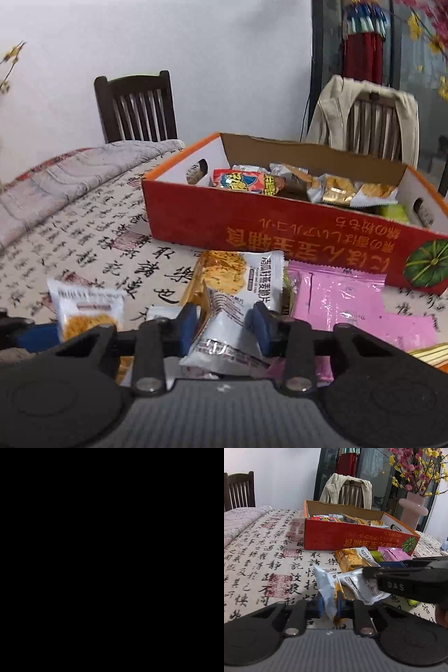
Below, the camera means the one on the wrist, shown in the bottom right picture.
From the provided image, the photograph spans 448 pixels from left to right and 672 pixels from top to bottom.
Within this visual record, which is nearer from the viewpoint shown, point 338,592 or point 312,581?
point 338,592

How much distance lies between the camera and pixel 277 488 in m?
1.378

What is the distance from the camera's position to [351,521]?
38.5 cm

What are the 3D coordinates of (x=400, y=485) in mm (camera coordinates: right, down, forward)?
(347, -397, 538)

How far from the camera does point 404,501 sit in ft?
1.538

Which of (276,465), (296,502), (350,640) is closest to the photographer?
(350,640)

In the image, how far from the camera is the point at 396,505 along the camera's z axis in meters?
3.358

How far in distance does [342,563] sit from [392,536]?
152 millimetres

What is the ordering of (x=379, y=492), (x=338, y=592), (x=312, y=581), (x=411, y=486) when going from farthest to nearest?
(x=379, y=492)
(x=411, y=486)
(x=312, y=581)
(x=338, y=592)

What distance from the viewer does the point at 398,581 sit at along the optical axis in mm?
101

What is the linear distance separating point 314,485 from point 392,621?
1.845 metres

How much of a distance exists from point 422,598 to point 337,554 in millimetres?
201

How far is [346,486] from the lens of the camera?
3.617 ft

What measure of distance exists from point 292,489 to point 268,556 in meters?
1.620

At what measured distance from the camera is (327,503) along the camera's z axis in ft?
1.407

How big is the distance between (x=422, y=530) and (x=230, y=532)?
296.7cm

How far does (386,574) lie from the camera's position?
0.118 meters

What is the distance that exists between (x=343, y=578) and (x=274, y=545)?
0.172 metres

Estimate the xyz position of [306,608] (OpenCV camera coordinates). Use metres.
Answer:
(-0.020, 0.034, 0.085)

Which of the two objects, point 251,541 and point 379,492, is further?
point 379,492

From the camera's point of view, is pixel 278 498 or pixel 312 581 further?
pixel 278 498

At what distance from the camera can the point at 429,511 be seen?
79.81 inches

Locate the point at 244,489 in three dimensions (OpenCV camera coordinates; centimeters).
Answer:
(-68.6, -54.3, 68.6)
